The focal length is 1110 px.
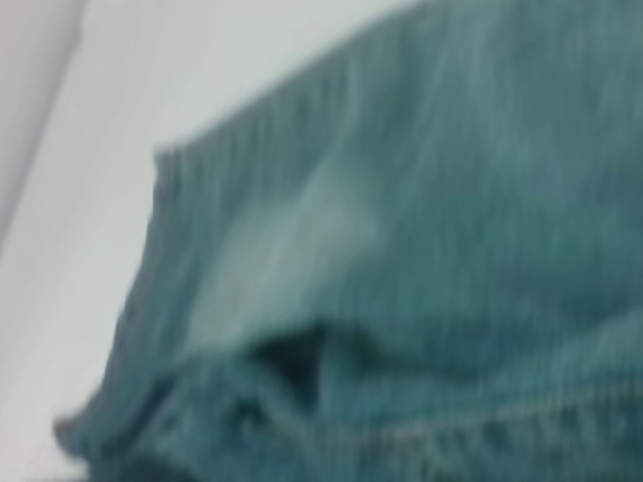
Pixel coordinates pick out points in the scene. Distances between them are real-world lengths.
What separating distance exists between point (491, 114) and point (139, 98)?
17.90 inches

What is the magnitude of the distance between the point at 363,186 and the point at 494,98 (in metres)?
0.079

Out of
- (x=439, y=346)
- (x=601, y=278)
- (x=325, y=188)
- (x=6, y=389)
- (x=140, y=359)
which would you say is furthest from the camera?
(x=6, y=389)

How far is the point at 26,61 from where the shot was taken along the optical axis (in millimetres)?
973

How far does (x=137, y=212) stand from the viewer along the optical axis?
0.704 meters

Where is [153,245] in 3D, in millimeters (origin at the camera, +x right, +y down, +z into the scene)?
(-96, 3, 654)

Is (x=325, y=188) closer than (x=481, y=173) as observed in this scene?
No

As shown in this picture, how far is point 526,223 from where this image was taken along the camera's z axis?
33.9 cm

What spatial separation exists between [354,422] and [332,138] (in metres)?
0.159

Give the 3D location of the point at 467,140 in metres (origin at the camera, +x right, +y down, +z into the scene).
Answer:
(0.050, -0.034, 0.380)

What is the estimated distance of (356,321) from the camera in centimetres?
39.9

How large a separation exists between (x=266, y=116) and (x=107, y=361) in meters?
0.177

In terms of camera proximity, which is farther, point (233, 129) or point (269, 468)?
point (233, 129)

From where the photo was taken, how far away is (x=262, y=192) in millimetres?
560

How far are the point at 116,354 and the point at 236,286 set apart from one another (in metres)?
0.129

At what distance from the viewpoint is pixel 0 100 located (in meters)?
0.959

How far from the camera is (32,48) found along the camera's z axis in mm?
977

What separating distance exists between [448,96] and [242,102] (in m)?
0.242

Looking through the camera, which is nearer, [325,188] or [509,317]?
[509,317]

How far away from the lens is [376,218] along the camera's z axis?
0.414m

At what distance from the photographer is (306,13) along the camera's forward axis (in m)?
0.594

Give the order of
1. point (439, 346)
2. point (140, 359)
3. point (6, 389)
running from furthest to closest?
point (6, 389)
point (140, 359)
point (439, 346)

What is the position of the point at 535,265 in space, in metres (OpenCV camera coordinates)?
(0.064, 0.007, 0.331)
